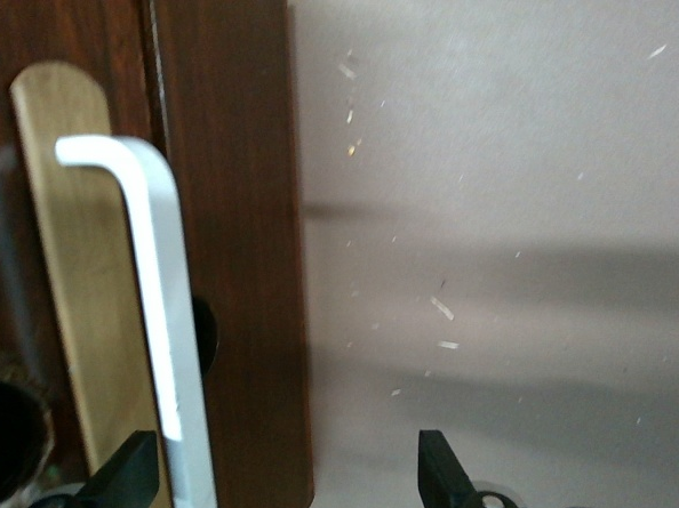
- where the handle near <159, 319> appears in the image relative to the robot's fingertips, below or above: above
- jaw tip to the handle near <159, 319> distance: 71 millimetres
